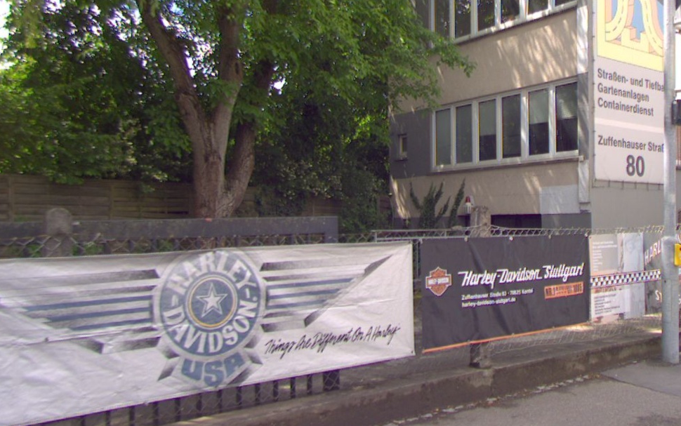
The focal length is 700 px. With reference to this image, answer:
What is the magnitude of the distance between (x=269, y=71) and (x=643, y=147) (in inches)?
338

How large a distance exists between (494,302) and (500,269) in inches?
10.5

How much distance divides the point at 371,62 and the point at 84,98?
20.2 ft

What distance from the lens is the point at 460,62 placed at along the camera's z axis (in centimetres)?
1476

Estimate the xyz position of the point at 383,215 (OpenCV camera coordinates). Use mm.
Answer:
(1231, 77, 19391)

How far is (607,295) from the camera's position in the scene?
624cm

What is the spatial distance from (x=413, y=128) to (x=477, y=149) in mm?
2638

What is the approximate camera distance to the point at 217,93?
13434mm

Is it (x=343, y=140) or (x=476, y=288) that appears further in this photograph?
(x=343, y=140)

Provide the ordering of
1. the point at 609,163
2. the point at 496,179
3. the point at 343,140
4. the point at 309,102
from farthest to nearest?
the point at 343,140 > the point at 309,102 > the point at 496,179 > the point at 609,163

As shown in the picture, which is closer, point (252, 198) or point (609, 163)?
point (609, 163)

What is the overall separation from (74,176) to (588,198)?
32.8ft

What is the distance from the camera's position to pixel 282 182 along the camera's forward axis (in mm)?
16753

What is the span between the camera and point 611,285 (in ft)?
20.6

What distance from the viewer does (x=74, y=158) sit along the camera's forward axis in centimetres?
1280

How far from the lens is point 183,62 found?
13719 millimetres

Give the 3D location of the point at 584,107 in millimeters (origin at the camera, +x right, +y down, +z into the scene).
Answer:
(5233, -2183, 14394)

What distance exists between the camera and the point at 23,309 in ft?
12.2

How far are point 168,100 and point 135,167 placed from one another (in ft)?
4.85

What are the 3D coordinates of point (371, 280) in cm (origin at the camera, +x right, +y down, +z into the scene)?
(22, 45, 482)

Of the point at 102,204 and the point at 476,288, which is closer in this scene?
the point at 476,288

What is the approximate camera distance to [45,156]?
42.3 ft

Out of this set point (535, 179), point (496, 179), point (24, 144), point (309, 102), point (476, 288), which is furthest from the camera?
point (309, 102)
